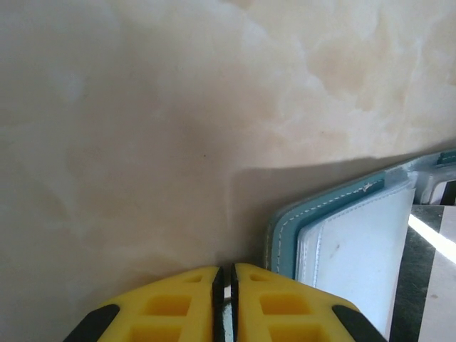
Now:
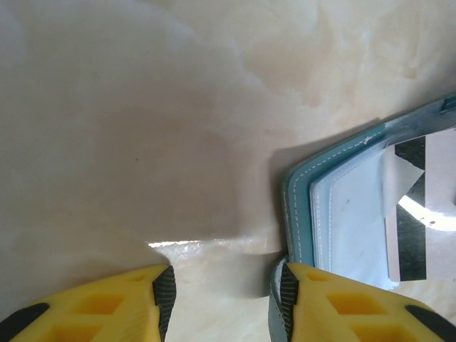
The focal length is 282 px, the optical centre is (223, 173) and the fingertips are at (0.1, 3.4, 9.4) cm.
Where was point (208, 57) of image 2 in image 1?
[276, 57]
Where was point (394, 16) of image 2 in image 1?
[446, 22]
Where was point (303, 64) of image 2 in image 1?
[360, 68]
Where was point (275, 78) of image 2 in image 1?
[334, 81]
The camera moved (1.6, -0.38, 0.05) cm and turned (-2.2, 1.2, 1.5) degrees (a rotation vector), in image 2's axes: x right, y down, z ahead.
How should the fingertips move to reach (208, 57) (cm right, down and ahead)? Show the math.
Same point in image 1: (276, 57)
Lens distortion: small
With the camera's turn undone = (276, 57) rotated by (2.2, -1.2, -1.5) degrees = (268, 43)
Parallax in x = 268 - 208 = 60 px
Pixels from centre = 268 - 223 = 45 px
Depth = (focal length * move right - pixels from centre * move ahead) / parallax = (282 * 1.6 - 45 * 0.05) / 60 = (451.2 - 2.25) / 60 = 448.95 / 60 = 7.5 cm
Right of the camera = (x - centre x) * depth / focal length = (208 - 223) * 7.5 / 282 = -0.4 cm
Down from the camera = (y - centre y) * depth / focal length = (57 - 173) * 7.5 / 282 = -3.1 cm
From the fingertips = (right, down, depth) - fingertips = (-0.4, -3.1, 7.5) - (0.1, 3.4, 9.4) = (-0.5, -6.5, -1.9) cm
Between the fingers? no
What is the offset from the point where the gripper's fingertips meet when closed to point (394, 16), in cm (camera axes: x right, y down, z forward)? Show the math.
Same point in image 1: (446, 22)
Lens distortion: small
With the camera's turn undone = (446, 22) rotated by (2.2, -1.2, -1.5) degrees = (437, 5)
Parallax in x = 437 - 394 = 43 px
Pixels from centre = 437 - 223 = 214 px
Depth = (focal length * move right - pixels from centre * move ahead) / parallax = (282 * 1.6 - 214 * 0.05) / 43 = (451.2 - 10.7) / 43 = 440.5 / 43 = 10.2 cm
Right of the camera ≈ 6.3 cm
Down from the camera ≈ -5.8 cm
From the fingertips = (right, down, depth) - fingertips = (6.3, -5.8, 10.2) - (0.1, 3.4, 9.4) = (6.2, -9.2, 0.8) cm
Between the fingers? no
